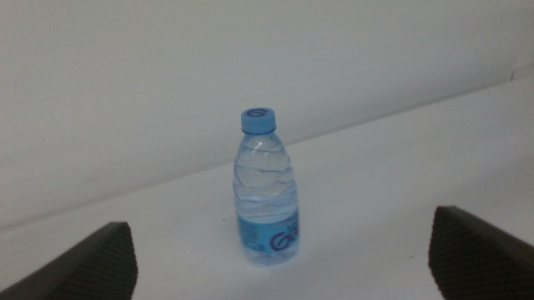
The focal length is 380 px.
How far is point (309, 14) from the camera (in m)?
0.62
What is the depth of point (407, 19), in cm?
70.5
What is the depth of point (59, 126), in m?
0.52
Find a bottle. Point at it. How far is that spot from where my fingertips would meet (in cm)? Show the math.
Where the fingertips would meet: pixel (279, 248), depth ~ 11.9 cm
Bottle: pixel (264, 182), depth ~ 34.8 cm
Ahead = object depth - fingertip depth = 34.8 - 11.9 = 22.9 cm
Right of the fingertips ~ -0.7 cm
Down from the fingertips ~ -0.1 cm
Total distance = sqrt(ahead**2 + right**2 + down**2) = sqrt(22.9**2 + (-0.7)**2 + (-0.1)**2) = 22.9 cm
